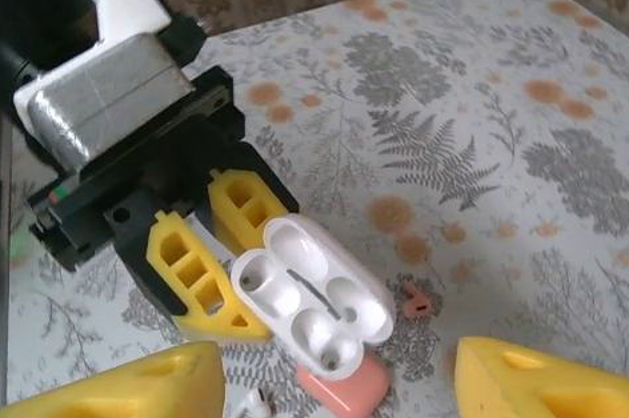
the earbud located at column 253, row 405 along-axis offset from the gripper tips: 7.0 inches
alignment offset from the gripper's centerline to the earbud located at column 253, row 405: left by 2.1 inches; down by 8.8 inches
